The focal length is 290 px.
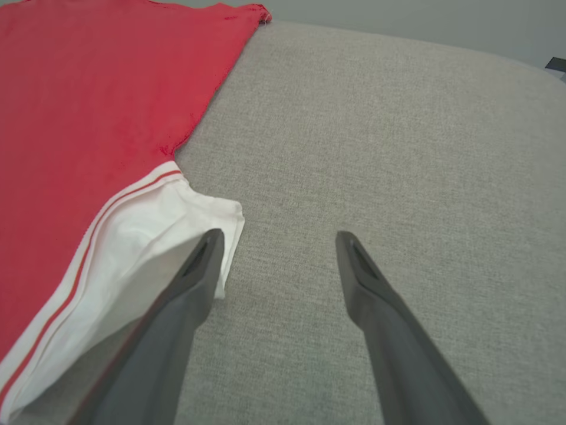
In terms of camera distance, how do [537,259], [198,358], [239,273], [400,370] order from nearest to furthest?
[400,370] < [198,358] < [239,273] < [537,259]

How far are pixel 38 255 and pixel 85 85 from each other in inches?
6.49

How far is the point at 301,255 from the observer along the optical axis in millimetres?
178

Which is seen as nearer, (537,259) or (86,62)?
(537,259)

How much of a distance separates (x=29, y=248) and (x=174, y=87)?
0.166 meters

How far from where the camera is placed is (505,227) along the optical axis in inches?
7.88

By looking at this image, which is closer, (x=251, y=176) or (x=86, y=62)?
(x=251, y=176)

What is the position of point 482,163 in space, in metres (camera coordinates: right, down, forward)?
(0.155, -0.038, 0.229)

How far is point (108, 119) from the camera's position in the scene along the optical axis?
220 millimetres

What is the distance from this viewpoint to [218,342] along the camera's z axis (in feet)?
0.496

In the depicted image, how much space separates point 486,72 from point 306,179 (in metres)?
0.258

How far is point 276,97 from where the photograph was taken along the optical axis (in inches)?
9.87

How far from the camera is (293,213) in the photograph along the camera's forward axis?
19.1 cm

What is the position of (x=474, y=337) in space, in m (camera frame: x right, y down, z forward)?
(0.105, 0.069, 0.162)

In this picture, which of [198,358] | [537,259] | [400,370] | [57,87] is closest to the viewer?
[400,370]

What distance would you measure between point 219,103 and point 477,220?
21.4 cm

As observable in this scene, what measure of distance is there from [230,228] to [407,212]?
118 millimetres

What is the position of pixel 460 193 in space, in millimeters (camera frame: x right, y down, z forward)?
(127, -14, 211)

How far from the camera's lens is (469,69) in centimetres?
31.1

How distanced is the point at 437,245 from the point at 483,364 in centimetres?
6.9

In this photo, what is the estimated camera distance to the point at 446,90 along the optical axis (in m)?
0.279

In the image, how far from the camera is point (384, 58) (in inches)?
12.01

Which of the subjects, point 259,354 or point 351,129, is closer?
point 259,354
